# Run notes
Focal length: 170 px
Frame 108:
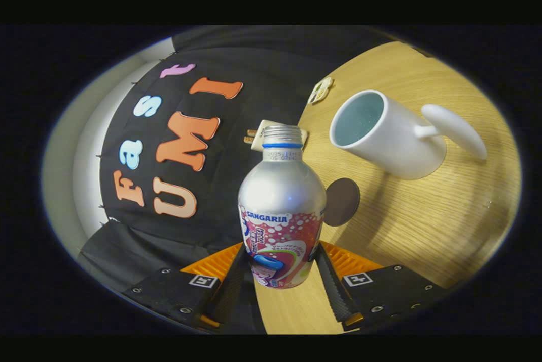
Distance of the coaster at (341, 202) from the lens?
20.2 cm
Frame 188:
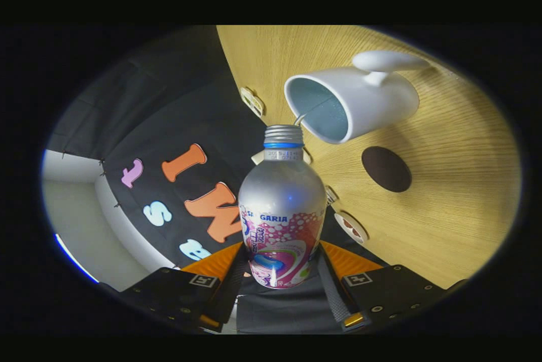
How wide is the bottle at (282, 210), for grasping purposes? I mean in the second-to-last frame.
5.6 cm
